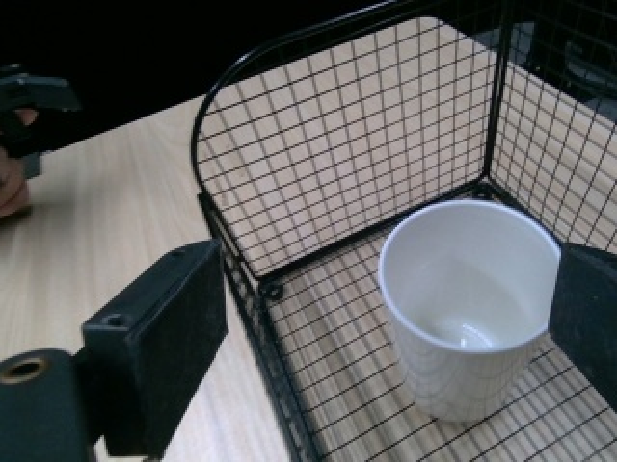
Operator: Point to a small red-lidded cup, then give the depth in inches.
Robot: The camera can't see the small red-lidded cup from here.
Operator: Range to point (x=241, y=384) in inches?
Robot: Around 10.6 inches.
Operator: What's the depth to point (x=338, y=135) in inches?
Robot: Around 16.2 inches.
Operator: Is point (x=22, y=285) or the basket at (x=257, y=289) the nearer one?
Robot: The basket at (x=257, y=289).
